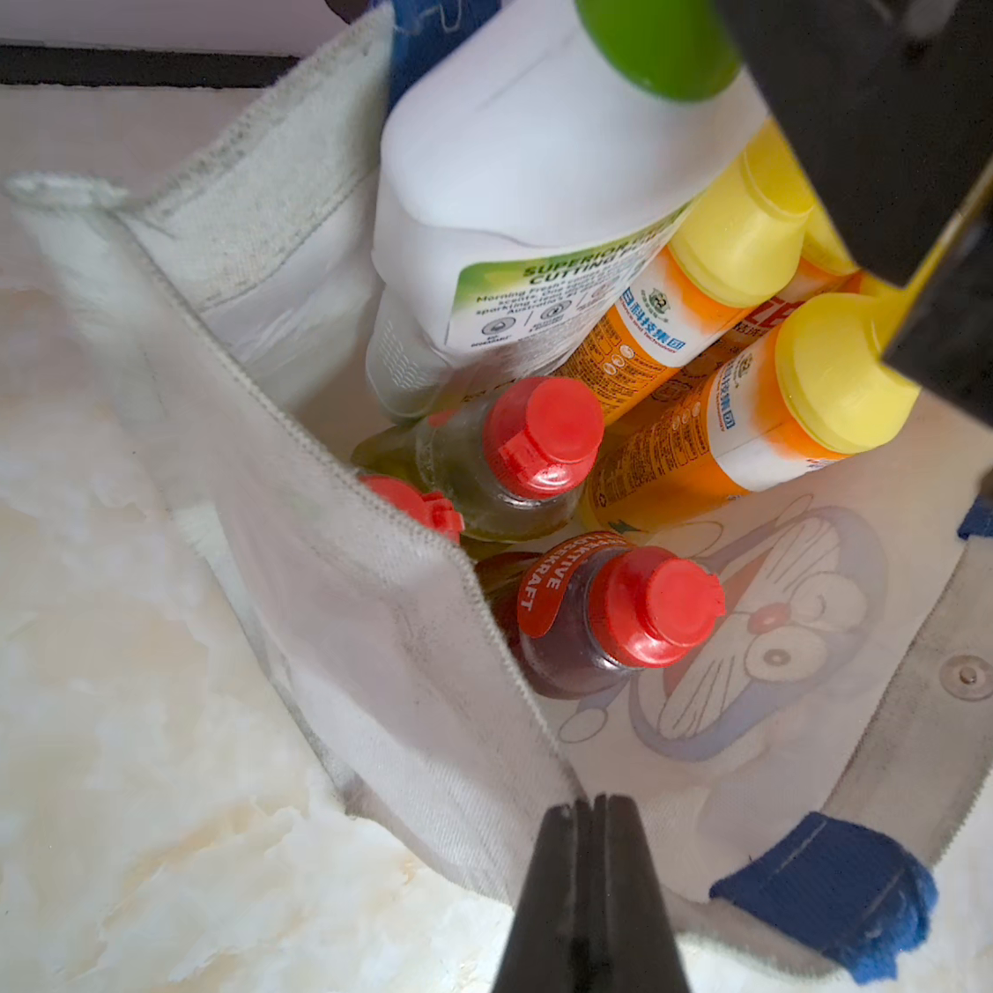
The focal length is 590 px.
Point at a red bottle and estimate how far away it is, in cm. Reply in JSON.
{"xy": [617, 607], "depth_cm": 15.7}
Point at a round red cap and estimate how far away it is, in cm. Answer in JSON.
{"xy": [547, 412], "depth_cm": 16.4}
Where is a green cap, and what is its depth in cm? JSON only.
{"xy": [664, 41], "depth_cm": 8.9}
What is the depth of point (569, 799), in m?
0.09
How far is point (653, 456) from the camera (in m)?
0.28
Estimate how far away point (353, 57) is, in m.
0.10
